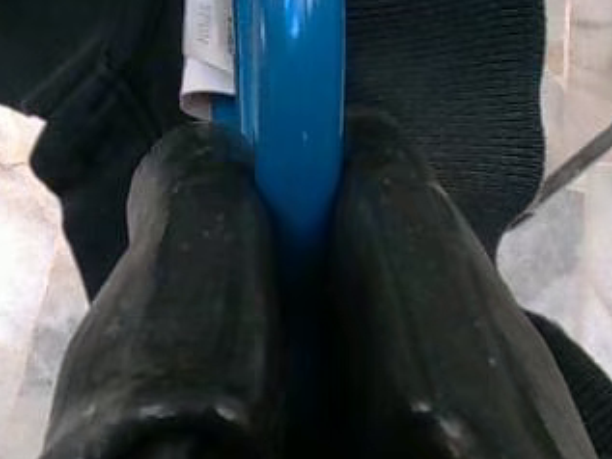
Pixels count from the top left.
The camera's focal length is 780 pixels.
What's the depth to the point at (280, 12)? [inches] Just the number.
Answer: 2.9
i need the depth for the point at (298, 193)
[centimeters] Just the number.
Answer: 7.5
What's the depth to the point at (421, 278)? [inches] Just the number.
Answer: 2.5
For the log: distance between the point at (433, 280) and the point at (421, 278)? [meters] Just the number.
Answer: 0.001
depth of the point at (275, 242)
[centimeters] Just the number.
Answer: 7.6
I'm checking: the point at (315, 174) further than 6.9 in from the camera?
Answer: no
